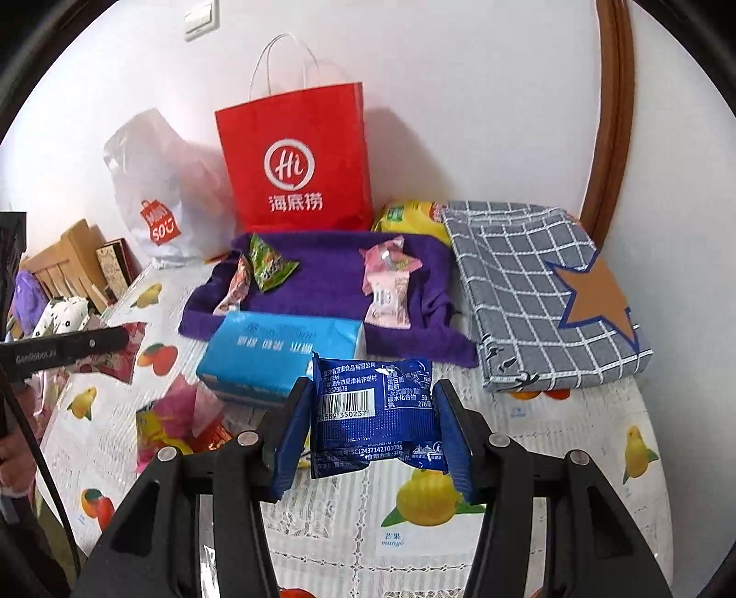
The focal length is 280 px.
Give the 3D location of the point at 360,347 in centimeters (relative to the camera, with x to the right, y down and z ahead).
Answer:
(-1.2, 3.2, 25.8)

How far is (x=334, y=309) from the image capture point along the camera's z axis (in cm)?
36.0

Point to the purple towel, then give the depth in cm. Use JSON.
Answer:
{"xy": [330, 276], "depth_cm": 41.0}

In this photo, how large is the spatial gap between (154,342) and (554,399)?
533mm

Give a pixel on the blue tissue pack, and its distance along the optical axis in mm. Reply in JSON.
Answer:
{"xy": [275, 350], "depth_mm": 244}

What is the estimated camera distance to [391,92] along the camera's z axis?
379 mm

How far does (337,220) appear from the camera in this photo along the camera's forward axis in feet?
1.421

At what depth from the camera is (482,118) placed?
391 millimetres

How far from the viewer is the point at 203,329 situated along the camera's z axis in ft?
1.052

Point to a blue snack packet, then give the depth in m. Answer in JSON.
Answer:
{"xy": [372, 414], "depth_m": 0.097}

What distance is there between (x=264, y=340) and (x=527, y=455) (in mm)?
238

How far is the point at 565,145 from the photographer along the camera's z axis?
0.386 meters

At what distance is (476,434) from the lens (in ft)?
0.247

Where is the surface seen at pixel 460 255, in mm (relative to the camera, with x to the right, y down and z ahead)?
(111, -73, 346)

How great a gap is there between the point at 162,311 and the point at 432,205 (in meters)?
0.507

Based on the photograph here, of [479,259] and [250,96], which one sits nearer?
[479,259]

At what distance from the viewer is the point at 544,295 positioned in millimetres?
334

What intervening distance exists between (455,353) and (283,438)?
0.805ft

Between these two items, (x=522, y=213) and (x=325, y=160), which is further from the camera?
(x=522, y=213)

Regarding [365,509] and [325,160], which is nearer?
[365,509]
